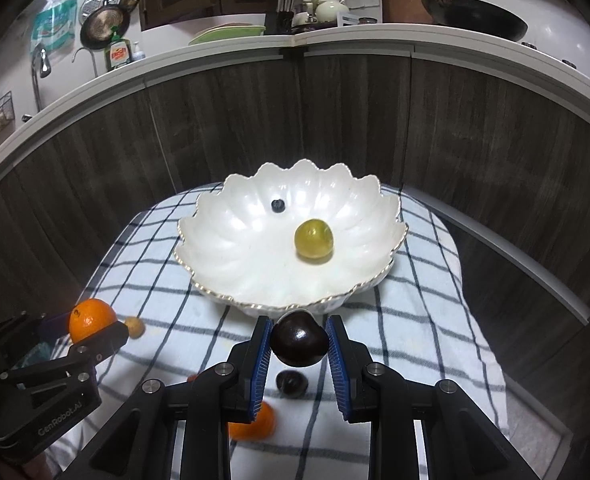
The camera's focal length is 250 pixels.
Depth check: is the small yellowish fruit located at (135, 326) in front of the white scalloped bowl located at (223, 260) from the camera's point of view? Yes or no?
Yes
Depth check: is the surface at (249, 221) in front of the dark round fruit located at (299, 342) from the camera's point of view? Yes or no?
No
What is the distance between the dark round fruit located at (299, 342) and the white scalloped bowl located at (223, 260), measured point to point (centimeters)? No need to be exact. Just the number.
24
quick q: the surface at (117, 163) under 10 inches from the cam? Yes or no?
No
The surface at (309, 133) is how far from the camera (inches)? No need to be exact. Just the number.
30
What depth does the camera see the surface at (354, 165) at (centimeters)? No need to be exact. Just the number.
67
